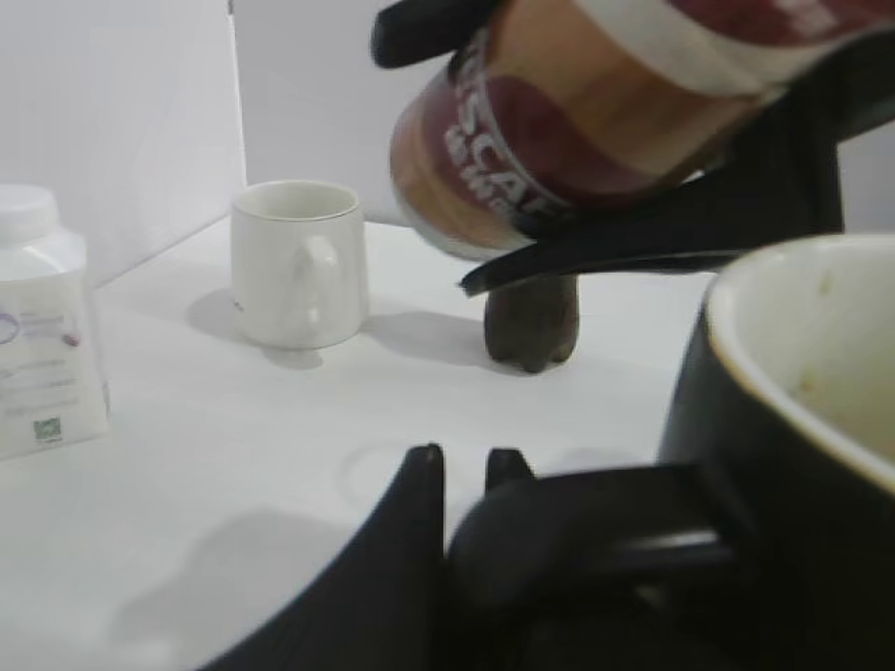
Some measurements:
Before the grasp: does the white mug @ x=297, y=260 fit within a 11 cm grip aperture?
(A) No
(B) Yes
B

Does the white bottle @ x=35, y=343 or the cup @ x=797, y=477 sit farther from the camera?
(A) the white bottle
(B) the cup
A

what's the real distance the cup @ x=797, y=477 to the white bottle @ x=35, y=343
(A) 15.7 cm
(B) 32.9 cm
B

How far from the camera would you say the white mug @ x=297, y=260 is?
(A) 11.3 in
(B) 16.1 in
B

